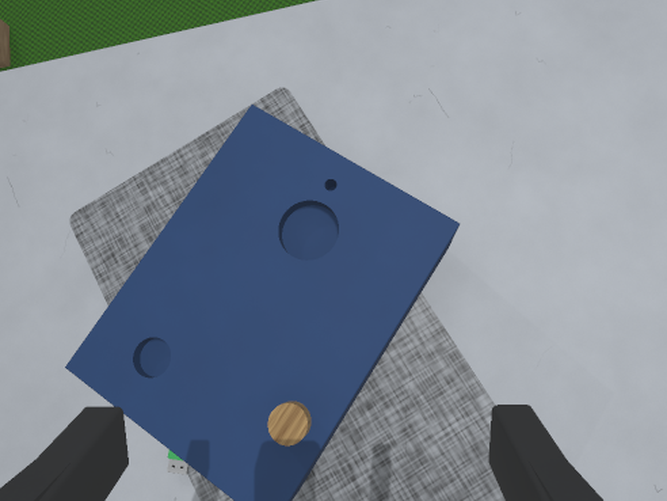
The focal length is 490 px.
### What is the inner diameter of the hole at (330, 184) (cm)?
0.8 cm

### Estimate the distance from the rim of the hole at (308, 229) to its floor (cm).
1.0 cm

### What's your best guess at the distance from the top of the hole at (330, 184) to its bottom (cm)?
1.5 cm

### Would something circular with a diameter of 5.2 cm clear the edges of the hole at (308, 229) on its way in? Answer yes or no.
no

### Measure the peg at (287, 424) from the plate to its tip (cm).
1.1 cm

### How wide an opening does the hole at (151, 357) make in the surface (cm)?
2.3 cm

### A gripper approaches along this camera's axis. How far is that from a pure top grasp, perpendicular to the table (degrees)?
14 deg

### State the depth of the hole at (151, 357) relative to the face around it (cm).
0.8 cm

